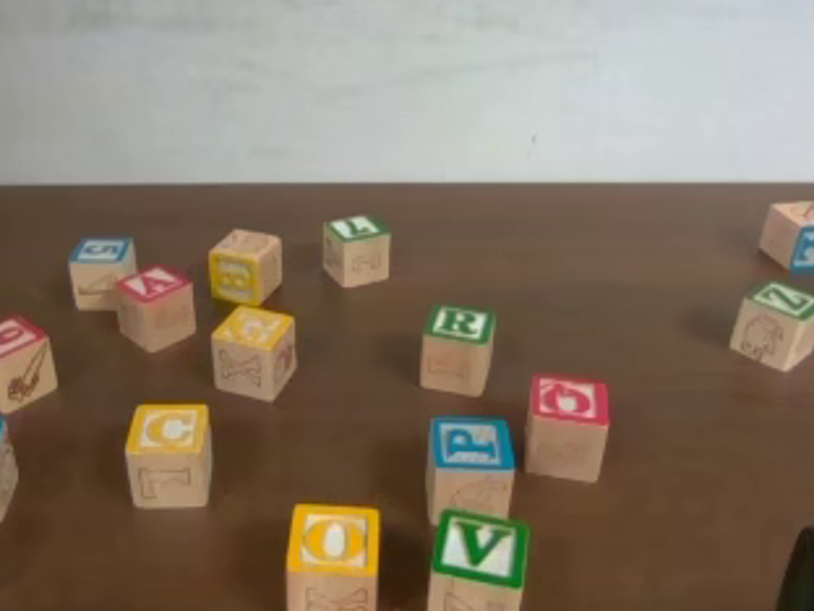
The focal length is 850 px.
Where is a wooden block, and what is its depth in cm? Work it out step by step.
Position in the image: (481, 547)
Endpoints: (432, 571), (522, 586)
Apparent span = sqrt((522 - 432)^2 + (586 - 571)^2) = 91 px
Real span ≈ 2.9 cm
Distance from the camera = focal length * real span / apparent span = 850 * 2.9 / 91 = 27.1 cm
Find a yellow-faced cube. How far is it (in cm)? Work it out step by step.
Position in the image: (254, 356)
Endpoints: (245, 396), (262, 309)
Apparent span = sqrt((262 - 245)^2 + (396 - 309)^2) = 89 px
Real span ≈ 4.2 cm
Distance from the camera = focal length * real span / apparent span = 850 * 4.2 / 89 = 40.1 cm
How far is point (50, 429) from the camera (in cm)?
38.7
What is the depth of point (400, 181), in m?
0.63
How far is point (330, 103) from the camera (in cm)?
59.8
